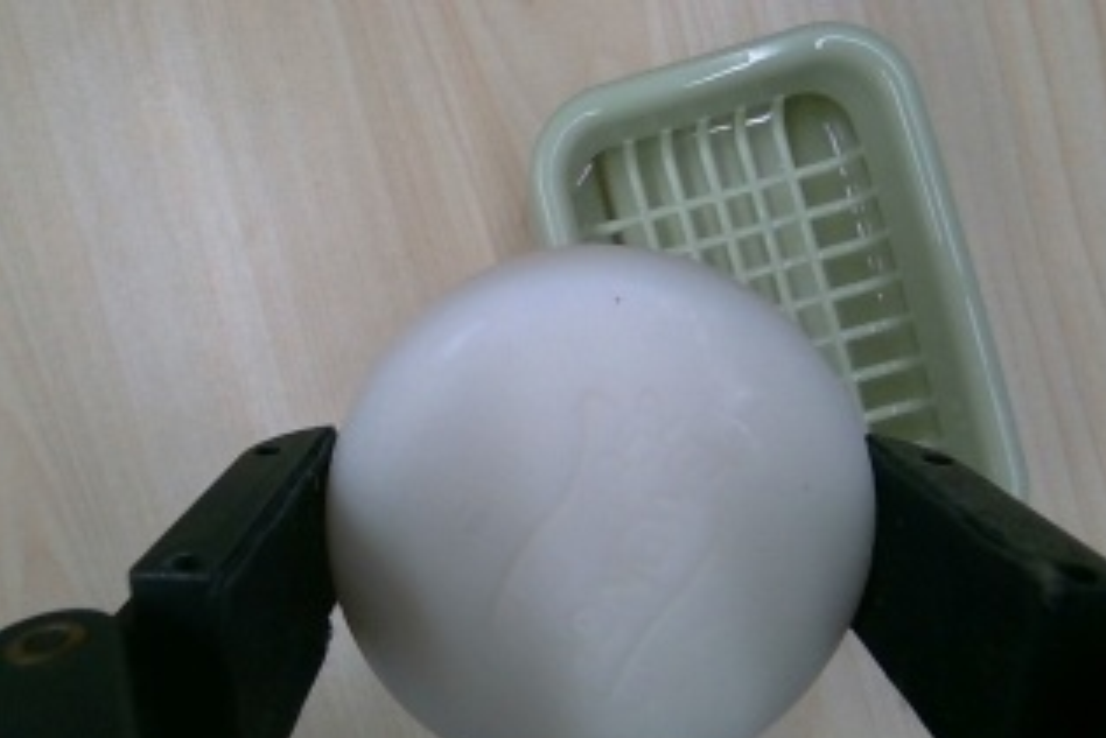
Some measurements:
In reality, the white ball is 6 cm wide.
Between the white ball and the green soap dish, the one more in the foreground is the white ball.
